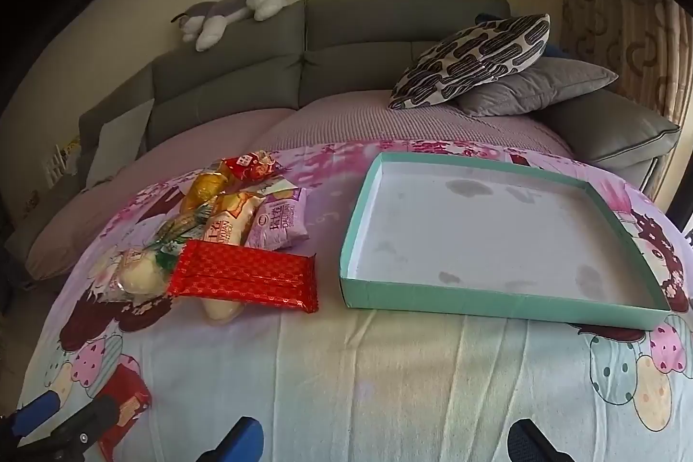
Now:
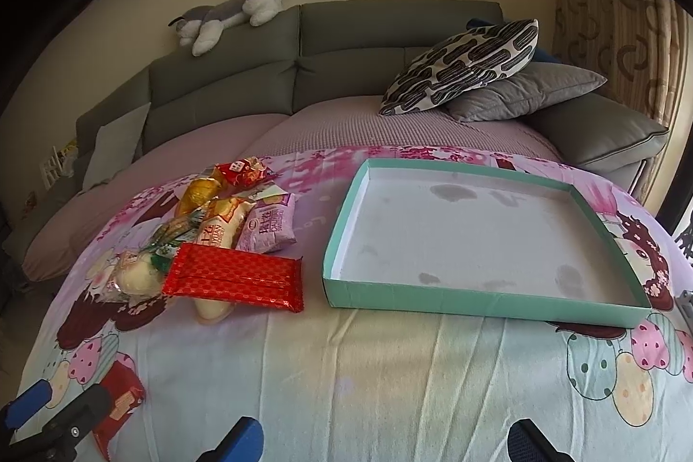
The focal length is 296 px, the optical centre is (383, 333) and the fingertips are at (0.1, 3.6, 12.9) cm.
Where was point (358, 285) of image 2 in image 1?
[377, 285]
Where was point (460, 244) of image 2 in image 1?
[479, 242]
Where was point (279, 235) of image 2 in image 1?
[290, 231]
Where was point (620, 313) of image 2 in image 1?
[640, 316]
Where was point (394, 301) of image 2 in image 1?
[414, 301]
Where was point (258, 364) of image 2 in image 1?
[272, 369]
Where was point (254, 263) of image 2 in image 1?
[265, 260]
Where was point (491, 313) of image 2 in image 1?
[513, 315]
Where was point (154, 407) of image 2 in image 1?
[160, 412]
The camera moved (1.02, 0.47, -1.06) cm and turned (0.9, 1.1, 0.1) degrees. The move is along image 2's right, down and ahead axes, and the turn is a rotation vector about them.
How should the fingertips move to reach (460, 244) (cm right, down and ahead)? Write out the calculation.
Match in image 1: (479, 242)
Lens distortion: too large to triangulate
Depth by eye ≈ 27.2 cm
Right of the camera ≈ 7.5 cm
Down from the camera ≈ -8.7 cm
Offset = (right, down, depth) − fingertips = (7.5, -8.7, 27.2) − (0.1, 3.6, 12.9) = (7.4, -12.3, 14.3) cm
Would closing now pinch that exact spot? no
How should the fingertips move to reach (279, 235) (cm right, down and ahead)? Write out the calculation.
Match in image 1: (290, 231)
Lens distortion: small
With the camera's turn undone = (290, 231) rotated by (-0.9, -1.1, -0.1) degrees = (284, 236)
Parallax in x = 284 − 279 = 5 px, too small to triangulate
Depth by eye ≈ 26.0 cm
Right of the camera ≈ -10.0 cm
Down from the camera ≈ -9.4 cm
Offset = (right, down, depth) − fingertips = (-10.0, -9.4, 26.0) − (0.1, 3.6, 12.9) = (-10.1, -13.0, 13.1) cm
Would closing now pinch that exact spot? no
